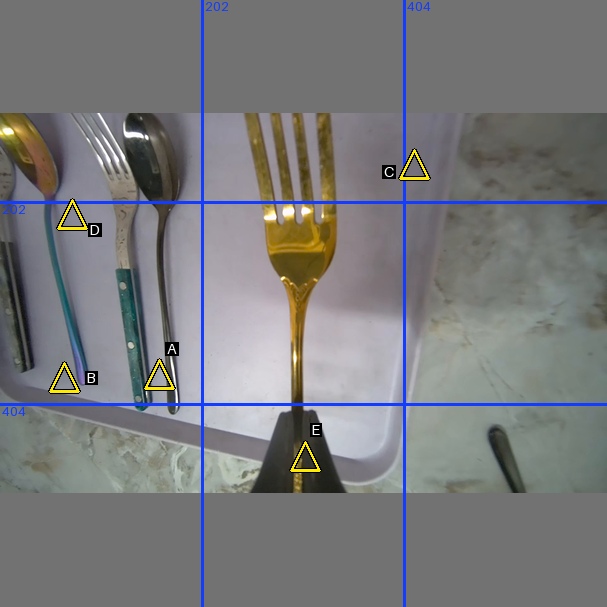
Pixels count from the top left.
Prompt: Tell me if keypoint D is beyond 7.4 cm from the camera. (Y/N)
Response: Y

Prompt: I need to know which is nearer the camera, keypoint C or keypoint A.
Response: keypoint C

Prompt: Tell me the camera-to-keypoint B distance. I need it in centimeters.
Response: 20.6

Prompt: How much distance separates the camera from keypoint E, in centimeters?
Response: 6.8

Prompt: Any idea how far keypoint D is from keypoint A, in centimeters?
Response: 14.2

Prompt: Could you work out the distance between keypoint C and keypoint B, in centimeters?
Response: 34.0

